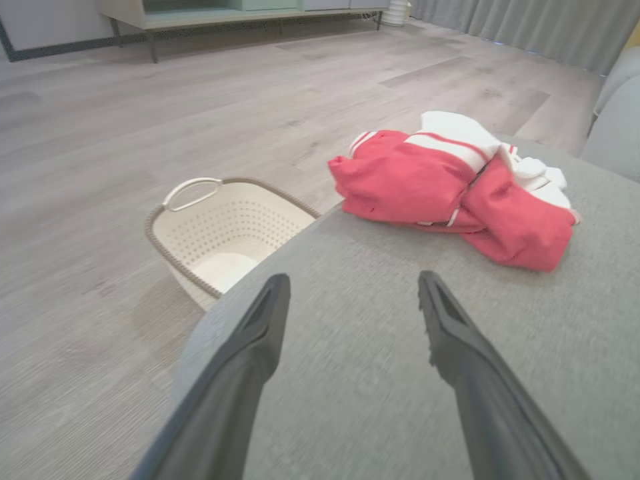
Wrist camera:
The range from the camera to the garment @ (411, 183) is 8.9 in.
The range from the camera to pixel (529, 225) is 7.9 in.
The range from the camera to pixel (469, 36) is 121.7 in.
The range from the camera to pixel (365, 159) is 10.1 in.
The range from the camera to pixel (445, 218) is 8.4 in.
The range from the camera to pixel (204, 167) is 38.3 in.
